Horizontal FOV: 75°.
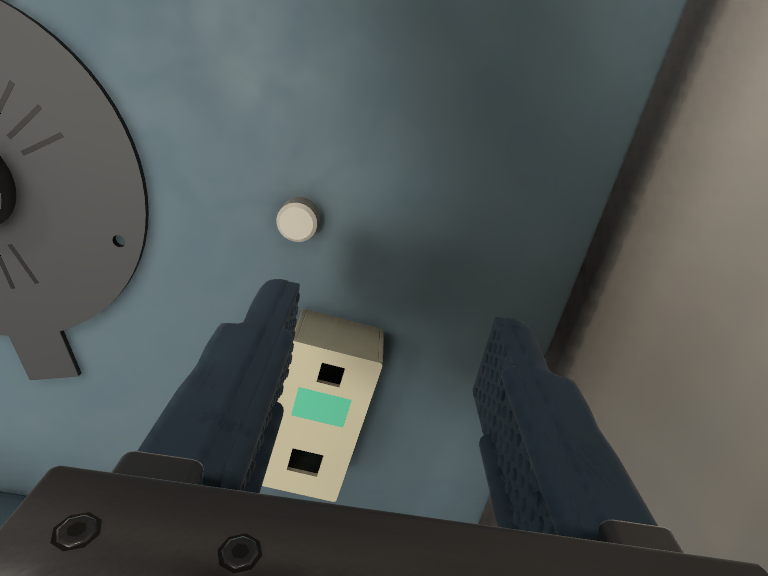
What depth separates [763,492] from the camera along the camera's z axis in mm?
130

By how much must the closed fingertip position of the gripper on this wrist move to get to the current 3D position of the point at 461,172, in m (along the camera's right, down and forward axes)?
(0.030, -0.064, 0.055)

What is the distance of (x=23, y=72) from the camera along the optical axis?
0.627 ft

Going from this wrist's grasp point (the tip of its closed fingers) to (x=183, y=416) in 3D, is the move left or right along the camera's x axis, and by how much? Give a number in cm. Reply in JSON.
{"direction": "left", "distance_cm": 3.7}

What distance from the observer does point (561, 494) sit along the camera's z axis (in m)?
0.09

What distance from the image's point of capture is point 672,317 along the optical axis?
18.0 centimetres

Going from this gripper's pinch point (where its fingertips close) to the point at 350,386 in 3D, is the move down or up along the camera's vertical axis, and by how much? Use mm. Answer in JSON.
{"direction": "down", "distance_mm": 27}

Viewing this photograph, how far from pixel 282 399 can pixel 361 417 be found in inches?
1.42

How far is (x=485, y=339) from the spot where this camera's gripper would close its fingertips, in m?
0.10

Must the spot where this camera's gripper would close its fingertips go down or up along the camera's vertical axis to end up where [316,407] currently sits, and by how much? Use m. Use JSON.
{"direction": "down", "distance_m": 0.037}

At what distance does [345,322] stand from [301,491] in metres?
0.09

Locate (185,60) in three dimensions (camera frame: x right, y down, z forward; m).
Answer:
(-0.076, -0.087, 0.191)

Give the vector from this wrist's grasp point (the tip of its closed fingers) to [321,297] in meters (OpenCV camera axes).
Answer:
(-0.031, -0.011, 0.079)

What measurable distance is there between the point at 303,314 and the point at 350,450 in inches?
2.63

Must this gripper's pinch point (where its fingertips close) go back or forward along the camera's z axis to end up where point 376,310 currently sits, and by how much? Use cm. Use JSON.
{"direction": "forward", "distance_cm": 8.2}

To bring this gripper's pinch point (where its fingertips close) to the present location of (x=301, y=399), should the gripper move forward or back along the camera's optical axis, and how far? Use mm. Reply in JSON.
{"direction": "forward", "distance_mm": 67}

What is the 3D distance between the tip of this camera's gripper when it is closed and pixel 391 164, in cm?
8.6

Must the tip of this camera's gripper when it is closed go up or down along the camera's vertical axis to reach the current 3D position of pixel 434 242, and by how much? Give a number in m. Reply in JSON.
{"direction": "up", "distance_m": 0.036}

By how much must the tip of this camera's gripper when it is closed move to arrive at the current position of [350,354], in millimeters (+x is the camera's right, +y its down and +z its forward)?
(-16, 12, 58)

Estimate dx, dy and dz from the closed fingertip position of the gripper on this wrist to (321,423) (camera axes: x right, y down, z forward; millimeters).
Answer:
(-30, 46, 72)
